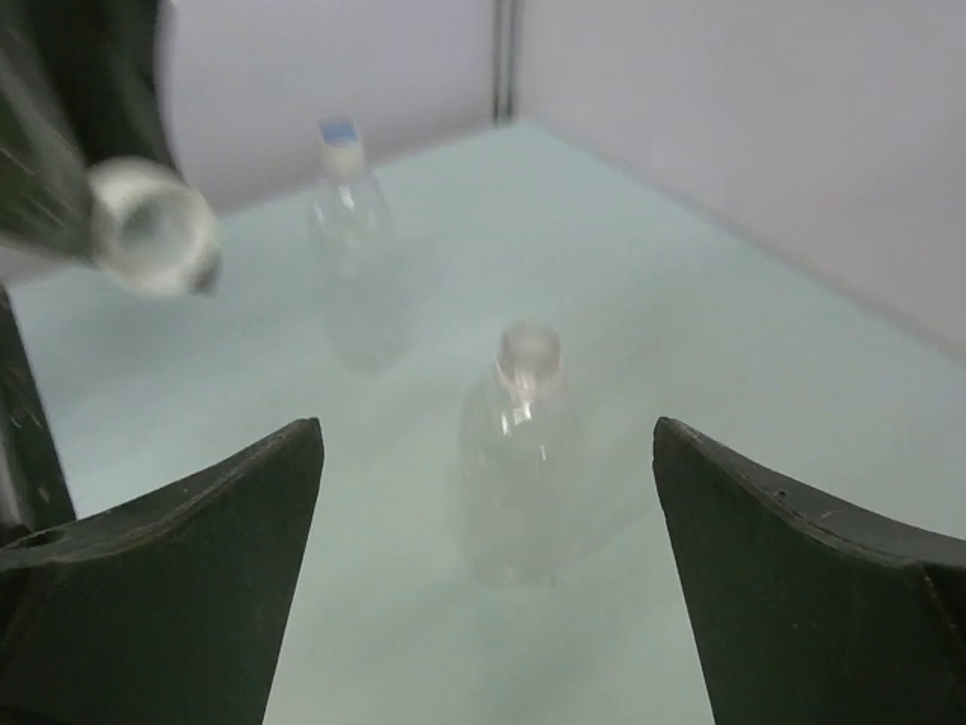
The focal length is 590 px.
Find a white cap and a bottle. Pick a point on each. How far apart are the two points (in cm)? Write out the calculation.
White cap: pixel (340, 142), depth ≈ 38.5 cm
Bottle: pixel (538, 475), depth ≈ 45.1 cm
Difference across the image ≈ 26.6 cm
Depth difference = 45.1 − 38.5 = 6.6 cm
Distance = √(difference across the image² + depth difference²) = √(26.6² + 6.6²) = 27.4 cm
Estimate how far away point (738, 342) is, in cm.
55.4
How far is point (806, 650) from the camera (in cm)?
7.7
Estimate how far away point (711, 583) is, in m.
0.110
